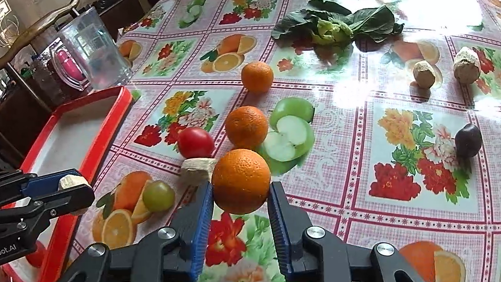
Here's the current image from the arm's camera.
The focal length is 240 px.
> Horizontally in the photo, is the path from the orange fruit at pixel <242, 175> to the green fruit at pixel <158, 196> to the right or to the left?
left
> In camera depth, does carrying the green fruit at pixel <158, 196> to the orange fruit at pixel <242, 175> take it farther from the lens or closer to the lens?
closer
> To get the orange fruit at pixel <242, 175> over to the red tomato at pixel <194, 142>, would it have to move closer to the camera or farther from the camera?
farther
> To get the green fruit at pixel <158, 196> to the red tomato at pixel <194, 142>, which way does it have to go in the frame: down or up?
up
> Would the robot find the orange fruit at pixel <242, 175> too wide for its fingers, which open to 14 mm? Answer yes or no.
yes
